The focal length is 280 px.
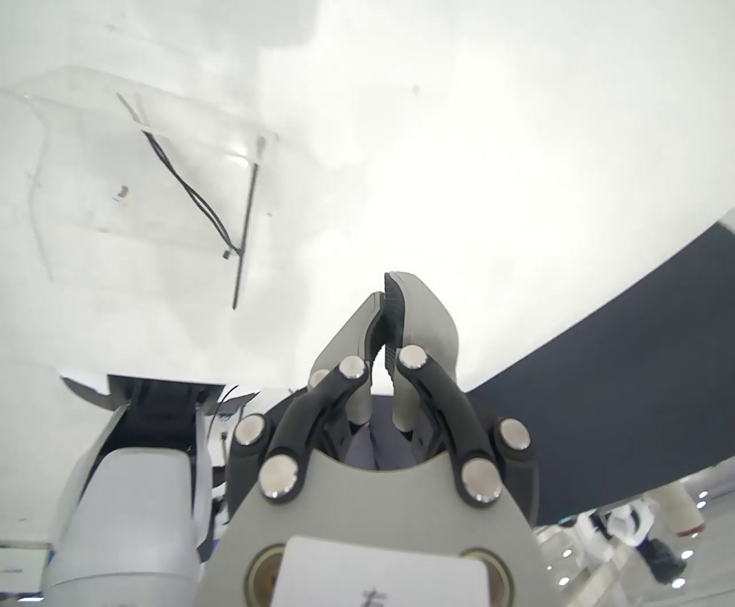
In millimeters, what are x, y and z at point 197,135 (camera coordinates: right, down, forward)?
(-80, -70, 124)

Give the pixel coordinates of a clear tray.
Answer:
(74, 143)

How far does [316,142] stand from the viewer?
0.452 ft

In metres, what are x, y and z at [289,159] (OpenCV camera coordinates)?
(-0.041, -0.066, 0.141)

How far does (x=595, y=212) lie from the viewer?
0.707 ft

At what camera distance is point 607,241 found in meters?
0.245

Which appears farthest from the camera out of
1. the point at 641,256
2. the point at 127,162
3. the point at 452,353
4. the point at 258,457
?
the point at 641,256

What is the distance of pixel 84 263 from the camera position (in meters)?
0.156

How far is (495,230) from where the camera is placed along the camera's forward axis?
208 mm

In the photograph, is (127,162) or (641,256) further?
(641,256)

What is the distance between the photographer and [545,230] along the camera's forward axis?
21.9 centimetres

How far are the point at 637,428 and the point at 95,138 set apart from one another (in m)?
0.808

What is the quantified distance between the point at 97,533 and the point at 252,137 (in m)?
0.586

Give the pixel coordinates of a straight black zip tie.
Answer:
[246, 229]

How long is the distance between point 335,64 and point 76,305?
22.9 centimetres

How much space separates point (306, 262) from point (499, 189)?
14.0 centimetres

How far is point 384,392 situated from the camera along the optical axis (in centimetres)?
39.9

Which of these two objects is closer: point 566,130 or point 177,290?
point 566,130

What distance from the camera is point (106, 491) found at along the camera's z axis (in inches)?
14.77

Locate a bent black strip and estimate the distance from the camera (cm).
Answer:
[189,192], 14.0 cm
